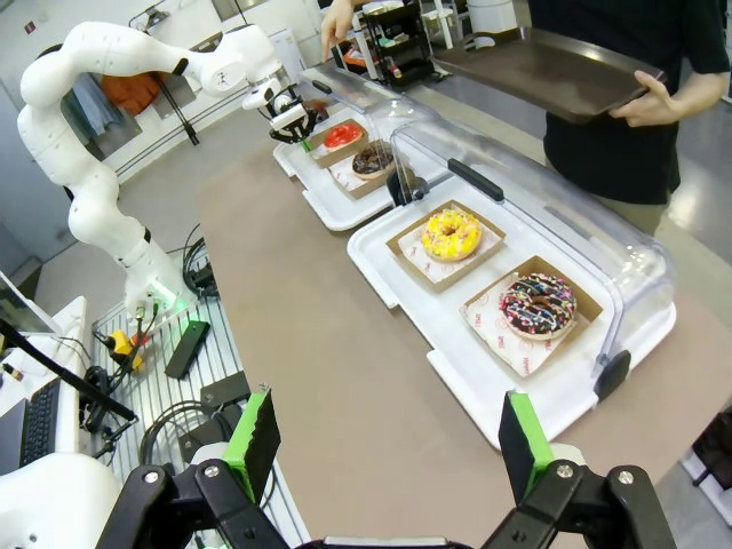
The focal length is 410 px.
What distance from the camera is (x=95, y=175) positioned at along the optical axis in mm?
752

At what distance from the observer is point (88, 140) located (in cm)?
318.2

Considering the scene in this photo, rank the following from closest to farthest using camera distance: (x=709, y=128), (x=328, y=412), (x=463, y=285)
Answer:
(x=328, y=412), (x=463, y=285), (x=709, y=128)

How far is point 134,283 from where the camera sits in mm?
946

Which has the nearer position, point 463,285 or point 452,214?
point 463,285

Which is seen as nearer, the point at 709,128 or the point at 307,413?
the point at 307,413

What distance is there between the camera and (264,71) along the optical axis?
79.3 centimetres

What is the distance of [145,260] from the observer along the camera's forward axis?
0.928 m

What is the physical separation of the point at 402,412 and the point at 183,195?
118.82 inches

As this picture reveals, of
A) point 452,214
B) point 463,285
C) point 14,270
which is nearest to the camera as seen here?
point 463,285

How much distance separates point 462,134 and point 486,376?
321mm

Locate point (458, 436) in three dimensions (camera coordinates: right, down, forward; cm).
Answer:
(10.8, 18.1, 46.0)

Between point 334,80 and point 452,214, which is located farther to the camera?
point 334,80

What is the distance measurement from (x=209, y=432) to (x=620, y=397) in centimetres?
69.0

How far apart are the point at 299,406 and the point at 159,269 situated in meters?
0.628

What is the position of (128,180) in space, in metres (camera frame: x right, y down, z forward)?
(-2.509, -1.094, 3.774)

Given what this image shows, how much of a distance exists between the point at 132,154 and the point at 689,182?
459.6cm

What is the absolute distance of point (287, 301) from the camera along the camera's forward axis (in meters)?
0.691

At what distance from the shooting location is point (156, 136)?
3.650 metres

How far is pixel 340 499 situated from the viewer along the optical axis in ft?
1.485

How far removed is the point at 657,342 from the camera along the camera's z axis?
0.417 m

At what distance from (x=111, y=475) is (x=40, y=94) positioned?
688 mm

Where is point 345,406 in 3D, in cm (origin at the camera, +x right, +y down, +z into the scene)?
(-2.8, 16.3, 53.4)
